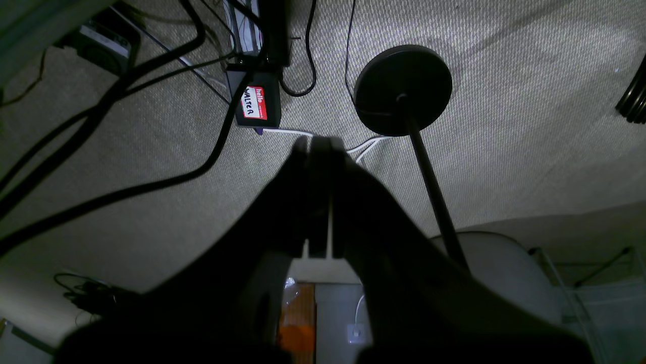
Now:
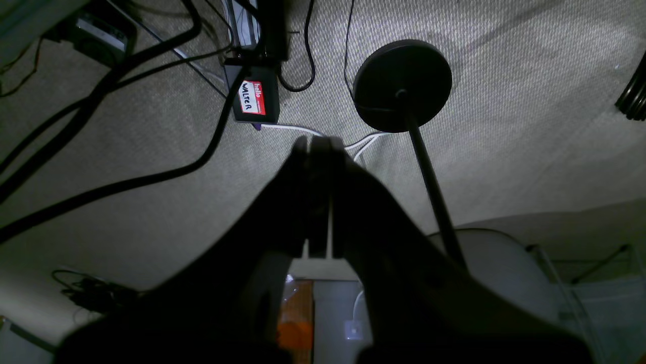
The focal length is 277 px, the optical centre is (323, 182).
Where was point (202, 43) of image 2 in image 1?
[204, 49]
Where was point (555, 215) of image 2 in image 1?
[557, 218]
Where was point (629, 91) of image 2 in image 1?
[629, 94]
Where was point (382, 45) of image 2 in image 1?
[383, 50]
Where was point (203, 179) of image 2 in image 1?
[205, 183]
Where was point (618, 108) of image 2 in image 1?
[618, 112]
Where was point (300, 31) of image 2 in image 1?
[301, 37]
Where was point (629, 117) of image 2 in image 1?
[629, 120]
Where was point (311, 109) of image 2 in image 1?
[312, 114]
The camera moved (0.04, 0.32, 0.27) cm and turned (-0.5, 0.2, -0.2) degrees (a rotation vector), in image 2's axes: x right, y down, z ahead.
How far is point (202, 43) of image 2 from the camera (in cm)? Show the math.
In image 1: (204, 49)
Lens distortion: small
Without the rotation = (204, 49) rotated by (0.5, -0.2, 0.2) degrees = (203, 45)
Shift in y = 45 − 43 = 2 px, too small to triangulate
Depth by eye ≈ 49.6 cm
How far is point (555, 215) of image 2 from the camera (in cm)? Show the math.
In image 1: (557, 218)
Lens distortion: small
Without the rotation = (557, 218) rotated by (0.5, -0.2, 0.2) degrees = (555, 216)
Shift in y = 216 − 215 = 1 px, too small to triangulate
Depth by eye ≈ 87.6 cm
